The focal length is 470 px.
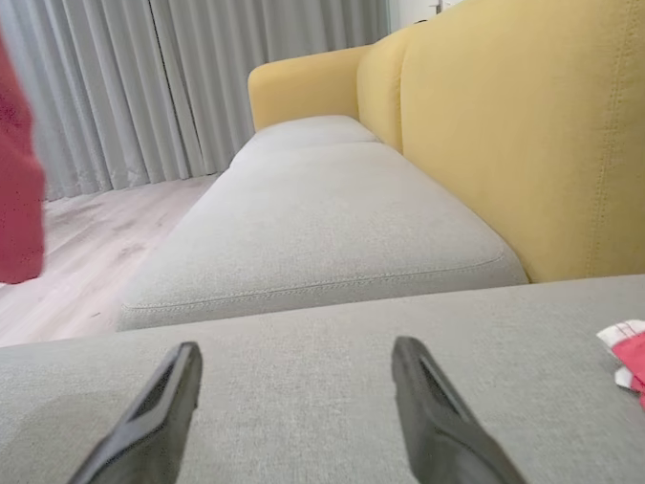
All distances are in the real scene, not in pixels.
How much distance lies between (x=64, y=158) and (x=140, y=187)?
0.665 metres

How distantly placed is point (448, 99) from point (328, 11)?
2.852 meters

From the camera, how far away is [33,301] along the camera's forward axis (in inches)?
64.31

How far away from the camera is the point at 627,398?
26.3cm

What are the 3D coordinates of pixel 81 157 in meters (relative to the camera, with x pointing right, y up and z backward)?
(-1.890, 0.662, -3.723)

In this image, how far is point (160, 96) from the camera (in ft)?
11.939

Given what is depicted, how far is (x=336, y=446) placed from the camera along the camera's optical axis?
9.53 inches

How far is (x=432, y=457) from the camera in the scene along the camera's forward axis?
0.269ft

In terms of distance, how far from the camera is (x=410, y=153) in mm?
1475

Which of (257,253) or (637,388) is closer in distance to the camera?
(637,388)

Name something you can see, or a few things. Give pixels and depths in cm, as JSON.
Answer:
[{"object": "yellow backrest", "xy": [634, 127], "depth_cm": 50.8}]

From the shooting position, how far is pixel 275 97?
9.348ft

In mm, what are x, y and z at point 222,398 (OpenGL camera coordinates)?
(-66, -102, -295)

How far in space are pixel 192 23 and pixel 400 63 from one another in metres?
2.451

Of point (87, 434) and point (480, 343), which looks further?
point (480, 343)

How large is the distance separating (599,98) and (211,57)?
136.16 inches

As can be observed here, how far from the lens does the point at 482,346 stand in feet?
1.075
